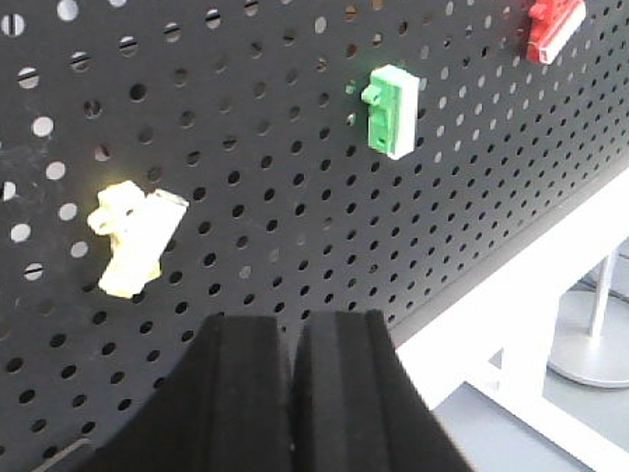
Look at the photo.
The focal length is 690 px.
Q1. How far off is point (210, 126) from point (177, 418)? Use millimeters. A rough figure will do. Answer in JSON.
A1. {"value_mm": 178}

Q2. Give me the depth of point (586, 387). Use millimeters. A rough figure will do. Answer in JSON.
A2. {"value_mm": 1450}

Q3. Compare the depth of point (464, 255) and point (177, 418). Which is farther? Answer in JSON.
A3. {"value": "point (464, 255)"}

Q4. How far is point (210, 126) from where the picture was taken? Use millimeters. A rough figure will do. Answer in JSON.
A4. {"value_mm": 247}

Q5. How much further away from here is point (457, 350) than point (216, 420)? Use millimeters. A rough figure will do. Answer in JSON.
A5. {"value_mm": 347}

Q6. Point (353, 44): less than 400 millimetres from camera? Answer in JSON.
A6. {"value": true}

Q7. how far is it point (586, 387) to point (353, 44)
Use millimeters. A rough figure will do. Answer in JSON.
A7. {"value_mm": 1343}

